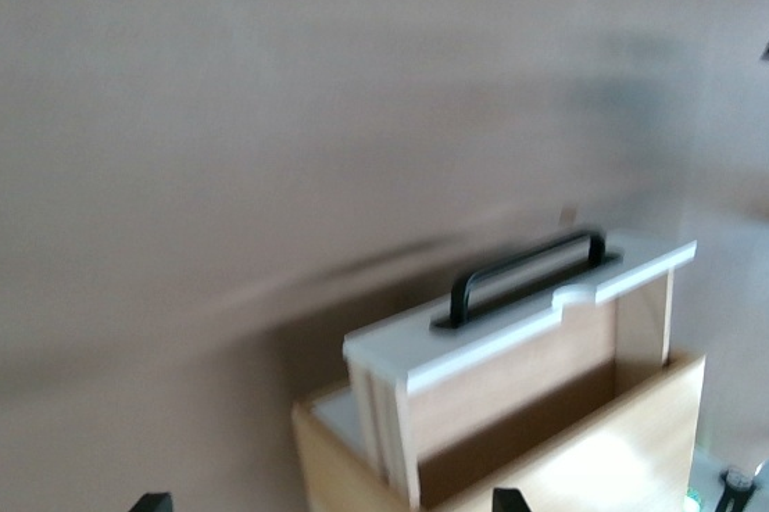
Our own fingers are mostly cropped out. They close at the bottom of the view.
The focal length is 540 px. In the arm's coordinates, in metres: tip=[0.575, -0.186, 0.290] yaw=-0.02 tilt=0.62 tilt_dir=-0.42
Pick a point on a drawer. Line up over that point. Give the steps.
Drawer: at (518, 326)
Spot straight below the gripper: (135, 278)
Gap right in the image: about 0.213 m
Gap up in the image: about -0.029 m
Image right, in the arm's axes = (cos(yaw), sin(yaw)) = (cos(-0.02), sin(-0.02)) = (1.000, -0.020)
Image up, in the arm's axes = (-sin(yaw), cos(yaw)) = (0.020, 1.000)
Move = gap right * image right + gap up * image up = 0.213 * (1.000, -0.020) + (-0.029) * (0.020, 1.000) = (0.212, -0.033) m
New position = tip + move = (0.575, -0.186) + (0.212, -0.033) = (0.787, -0.219) m
Distance to move = sqrt(0.212^2 + (-0.033)^2) = 0.215 m
Already lined up (within 0.02 m)? 0.215 >= 0.02, so no
